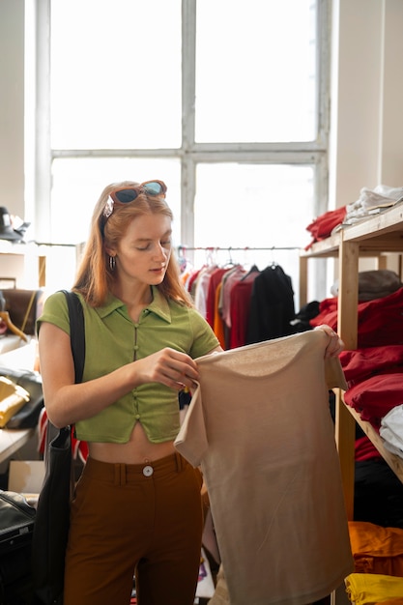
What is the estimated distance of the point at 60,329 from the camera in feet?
4.22

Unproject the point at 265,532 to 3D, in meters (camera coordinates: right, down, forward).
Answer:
(0.16, 0.59, 1.29)

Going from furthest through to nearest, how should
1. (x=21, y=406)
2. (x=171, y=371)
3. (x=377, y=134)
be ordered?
1. (x=377, y=134)
2. (x=21, y=406)
3. (x=171, y=371)

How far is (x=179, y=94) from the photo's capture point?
413 cm

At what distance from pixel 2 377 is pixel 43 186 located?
2.06m

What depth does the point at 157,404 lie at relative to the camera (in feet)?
4.48

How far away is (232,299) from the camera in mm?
3268

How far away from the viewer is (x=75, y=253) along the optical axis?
357 cm

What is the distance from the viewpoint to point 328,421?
53.7 inches

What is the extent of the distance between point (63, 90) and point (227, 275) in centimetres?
218

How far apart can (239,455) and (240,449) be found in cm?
1

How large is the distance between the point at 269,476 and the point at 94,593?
1.67 feet

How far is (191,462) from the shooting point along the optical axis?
1188 mm

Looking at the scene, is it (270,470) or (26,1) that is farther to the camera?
(26,1)

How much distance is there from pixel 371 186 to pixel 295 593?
124 inches

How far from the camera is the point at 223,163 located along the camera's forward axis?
417cm

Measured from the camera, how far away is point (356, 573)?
1.50 metres

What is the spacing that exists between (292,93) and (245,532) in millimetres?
3692

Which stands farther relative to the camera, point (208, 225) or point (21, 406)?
point (208, 225)

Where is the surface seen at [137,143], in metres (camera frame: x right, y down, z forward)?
(-0.53, -1.31, 4.15)

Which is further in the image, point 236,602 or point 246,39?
point 246,39

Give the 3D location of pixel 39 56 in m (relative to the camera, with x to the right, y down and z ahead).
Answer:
(-1.33, -2.01, 4.12)

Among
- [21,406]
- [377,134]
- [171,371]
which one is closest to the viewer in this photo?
[171,371]
